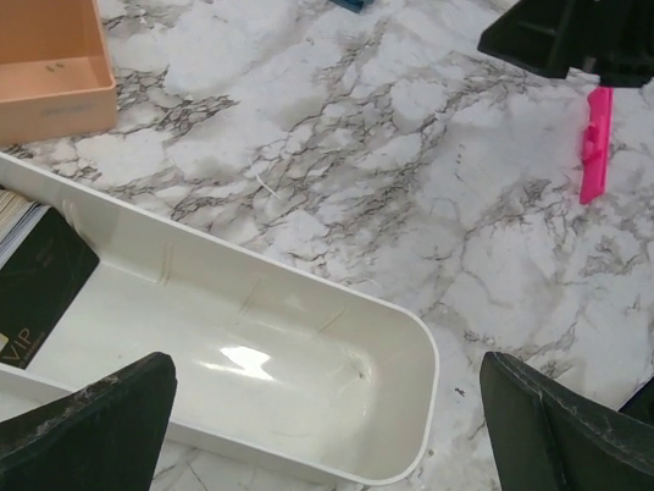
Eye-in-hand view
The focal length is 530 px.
Projected onto the approach axis, the distance from the fingertips to the white tray at column 305, row 360 comes to 12.0 centimeters.
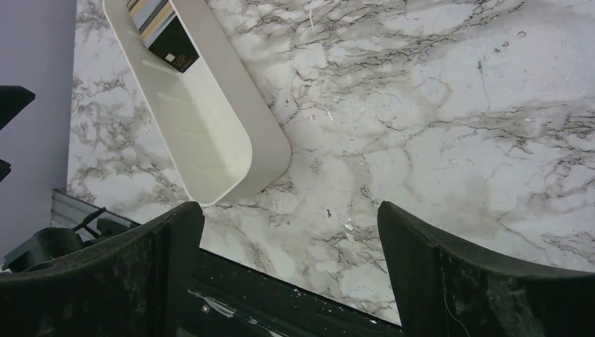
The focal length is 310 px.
Projected onto the approach axis, the distance from the fingertips to the white tray at column 226, row 140 comes to 20.5 centimeters.
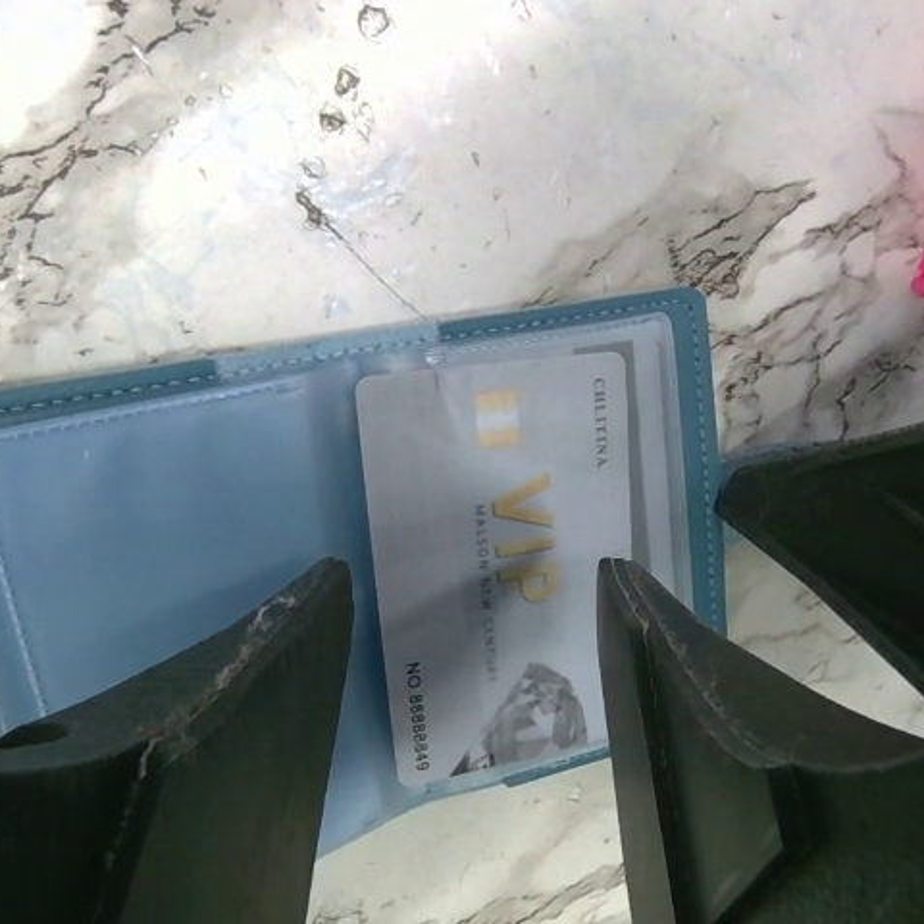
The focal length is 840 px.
Projected onto the approach axis, the distance from the fingertips to the white card at column 495, row 441 comes to 2.8 centimeters.
